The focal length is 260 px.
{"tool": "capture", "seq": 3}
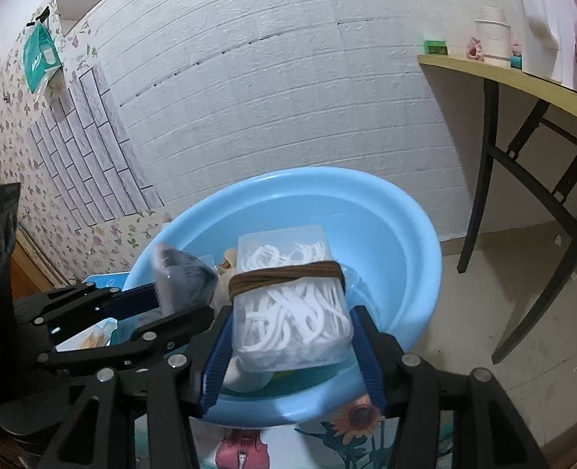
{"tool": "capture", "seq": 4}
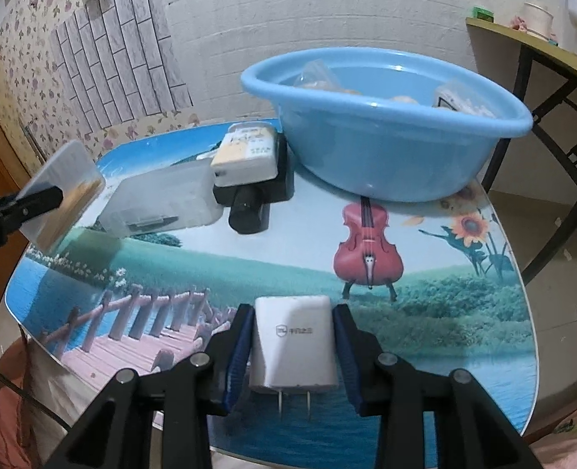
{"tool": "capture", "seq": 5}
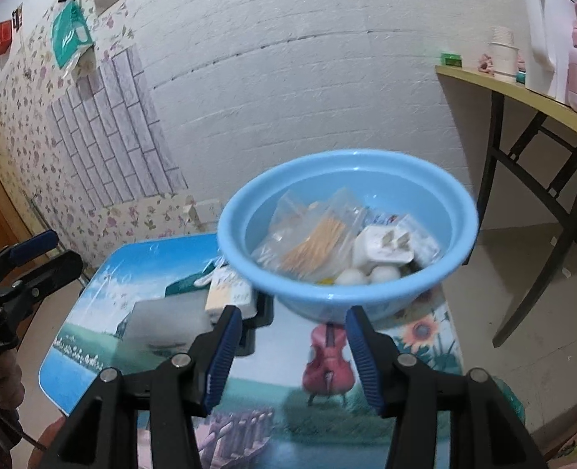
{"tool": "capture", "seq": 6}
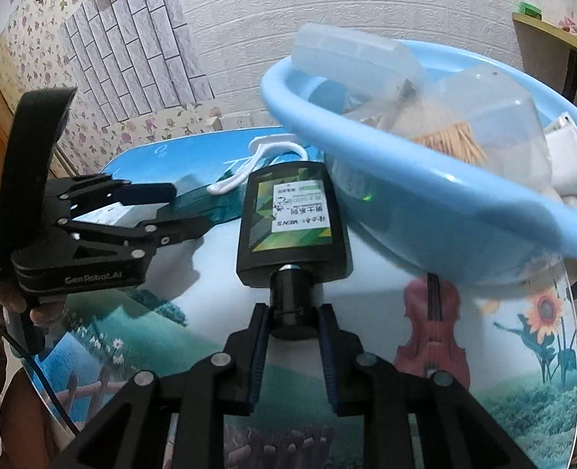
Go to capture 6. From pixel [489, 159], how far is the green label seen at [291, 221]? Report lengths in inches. Just about 4.4 inches.
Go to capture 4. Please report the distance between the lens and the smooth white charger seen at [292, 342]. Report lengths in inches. 4.0 inches from the camera.
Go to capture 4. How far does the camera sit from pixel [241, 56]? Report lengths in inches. I'd say 24.5 inches.
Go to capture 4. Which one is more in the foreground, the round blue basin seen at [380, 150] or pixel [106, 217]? The round blue basin seen at [380, 150], it seems.
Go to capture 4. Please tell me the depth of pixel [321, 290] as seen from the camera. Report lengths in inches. It's roughly 5.9 inches from the lens.
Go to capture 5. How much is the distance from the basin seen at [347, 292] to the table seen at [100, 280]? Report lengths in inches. I get 18.3 inches.
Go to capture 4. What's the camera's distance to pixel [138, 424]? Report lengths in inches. It's about 2.0 inches away.
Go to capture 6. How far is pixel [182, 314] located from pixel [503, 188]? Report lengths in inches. Approximately 6.5 inches.
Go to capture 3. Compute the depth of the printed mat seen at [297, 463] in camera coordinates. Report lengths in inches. About 5.1 inches from the camera.
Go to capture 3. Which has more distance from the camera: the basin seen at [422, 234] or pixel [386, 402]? the basin seen at [422, 234]
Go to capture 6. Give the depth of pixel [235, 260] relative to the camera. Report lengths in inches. Somewhere near 6.5 inches.
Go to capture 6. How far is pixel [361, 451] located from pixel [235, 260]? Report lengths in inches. Approximately 5.3 inches.
